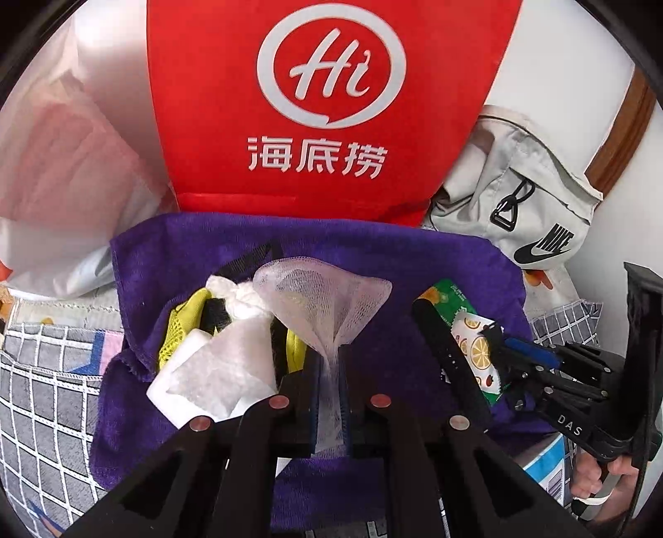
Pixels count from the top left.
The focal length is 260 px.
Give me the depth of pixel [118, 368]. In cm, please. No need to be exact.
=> 11 cm
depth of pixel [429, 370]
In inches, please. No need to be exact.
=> 7 in
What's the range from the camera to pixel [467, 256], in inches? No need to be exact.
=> 9 in
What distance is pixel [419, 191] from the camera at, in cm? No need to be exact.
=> 19 cm
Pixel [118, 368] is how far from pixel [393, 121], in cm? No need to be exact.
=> 23 cm
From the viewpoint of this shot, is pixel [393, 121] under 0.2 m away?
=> yep
